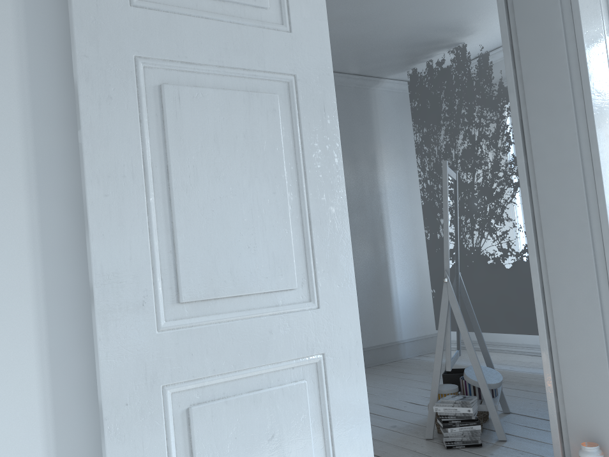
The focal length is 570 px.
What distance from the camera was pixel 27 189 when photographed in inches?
45.7

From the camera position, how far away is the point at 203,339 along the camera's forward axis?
1.25 metres

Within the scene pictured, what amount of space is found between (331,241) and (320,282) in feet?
0.37

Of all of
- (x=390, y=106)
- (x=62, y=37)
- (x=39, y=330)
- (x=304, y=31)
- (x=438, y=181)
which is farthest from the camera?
(x=390, y=106)

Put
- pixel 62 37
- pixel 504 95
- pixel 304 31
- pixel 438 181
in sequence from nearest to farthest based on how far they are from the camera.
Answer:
1. pixel 62 37
2. pixel 304 31
3. pixel 504 95
4. pixel 438 181

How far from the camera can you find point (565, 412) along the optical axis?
94.4 inches

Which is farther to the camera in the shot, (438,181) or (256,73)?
(438,181)

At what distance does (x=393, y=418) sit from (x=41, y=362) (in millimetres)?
2785

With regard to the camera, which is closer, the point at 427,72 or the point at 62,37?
the point at 62,37

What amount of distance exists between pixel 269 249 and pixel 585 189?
1.54 meters

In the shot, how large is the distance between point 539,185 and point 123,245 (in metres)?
1.90

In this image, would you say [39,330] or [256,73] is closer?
[39,330]

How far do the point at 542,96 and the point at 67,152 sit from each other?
199 cm

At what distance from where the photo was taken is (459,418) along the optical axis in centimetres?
288

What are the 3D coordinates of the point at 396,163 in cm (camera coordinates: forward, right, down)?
(585, 95, -67)

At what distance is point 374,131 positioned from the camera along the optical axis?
5730mm

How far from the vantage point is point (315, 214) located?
57.2 inches

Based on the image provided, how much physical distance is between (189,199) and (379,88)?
485cm

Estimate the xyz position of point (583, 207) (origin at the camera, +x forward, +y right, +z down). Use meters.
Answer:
(2.29, 1.13, -0.08)

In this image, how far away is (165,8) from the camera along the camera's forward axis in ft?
4.25

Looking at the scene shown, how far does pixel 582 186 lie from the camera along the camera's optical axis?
229 cm

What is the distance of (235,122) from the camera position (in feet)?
4.46

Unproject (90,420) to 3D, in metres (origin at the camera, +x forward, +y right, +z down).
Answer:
(1.18, -0.45, 0.40)
